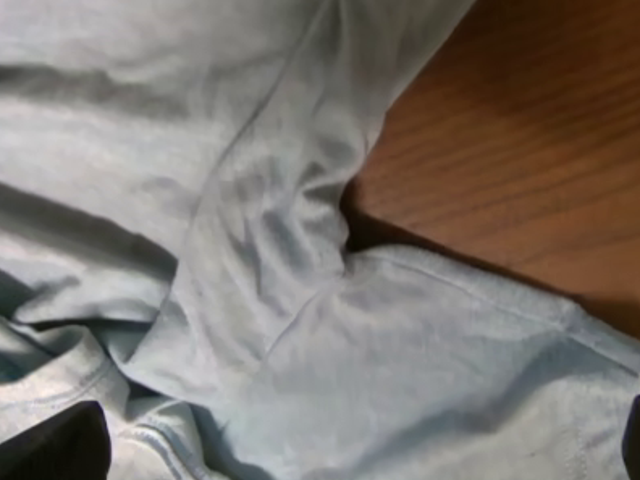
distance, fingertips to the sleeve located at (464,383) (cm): 11.2
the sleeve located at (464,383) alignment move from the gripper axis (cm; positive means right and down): (3.8, 5.7)
